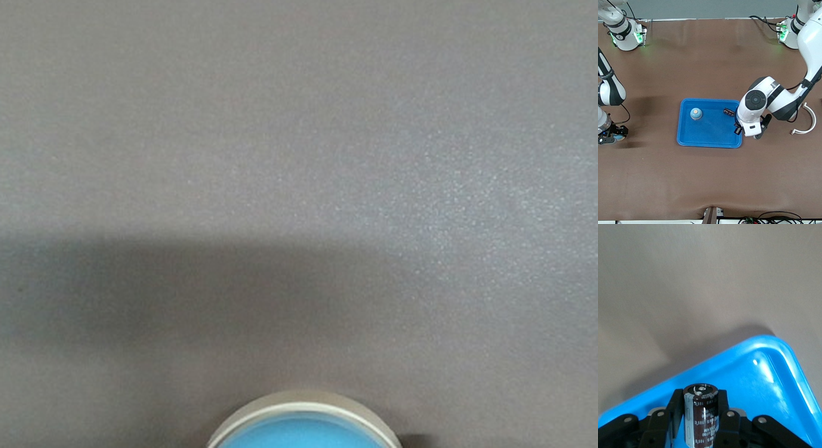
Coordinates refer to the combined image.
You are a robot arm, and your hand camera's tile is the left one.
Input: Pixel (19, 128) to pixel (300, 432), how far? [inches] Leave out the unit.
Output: 4.5
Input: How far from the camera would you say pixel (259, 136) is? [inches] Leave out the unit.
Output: 6.5
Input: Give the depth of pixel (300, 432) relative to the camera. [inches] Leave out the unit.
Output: 5.4
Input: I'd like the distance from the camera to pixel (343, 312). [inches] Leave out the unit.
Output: 6.3
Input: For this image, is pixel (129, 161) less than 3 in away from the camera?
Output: no
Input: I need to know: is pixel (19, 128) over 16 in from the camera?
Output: no
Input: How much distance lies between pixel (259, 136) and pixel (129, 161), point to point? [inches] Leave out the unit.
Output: 1.5
